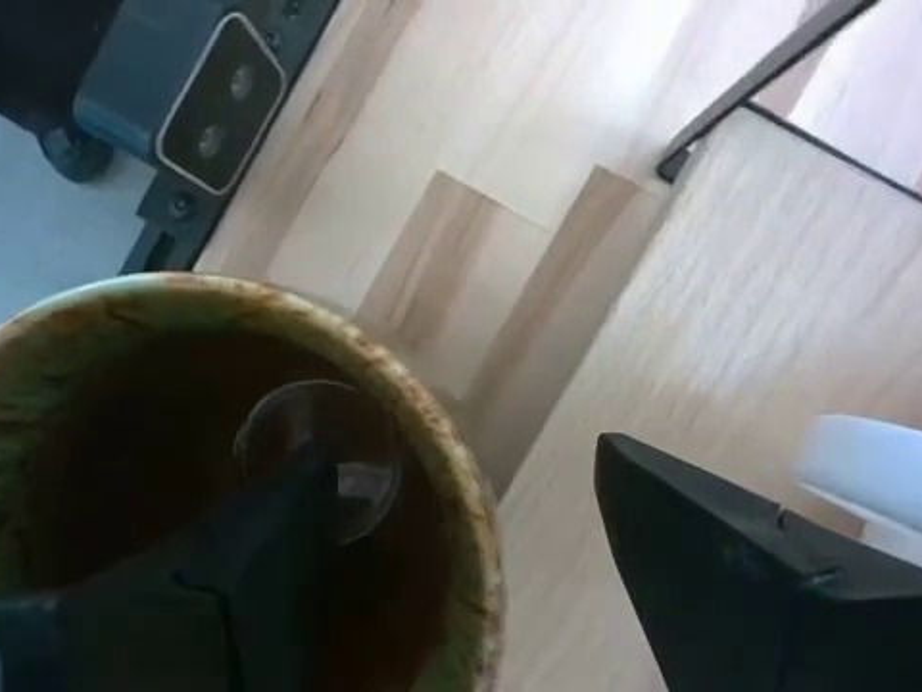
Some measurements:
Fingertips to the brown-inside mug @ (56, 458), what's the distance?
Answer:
84 mm
